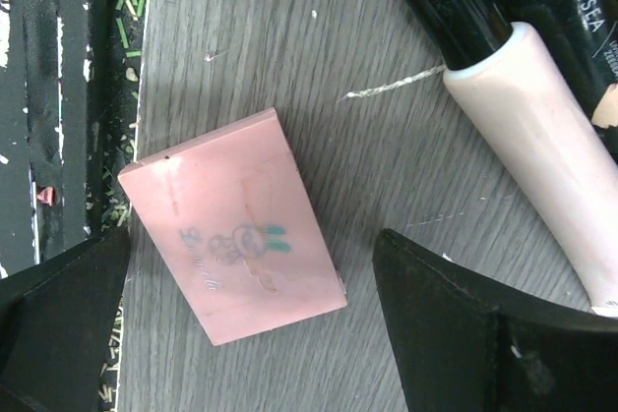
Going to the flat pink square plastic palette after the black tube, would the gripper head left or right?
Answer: Left.
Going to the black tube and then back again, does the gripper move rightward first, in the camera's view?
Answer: Yes.
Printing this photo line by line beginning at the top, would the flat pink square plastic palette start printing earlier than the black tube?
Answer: No.
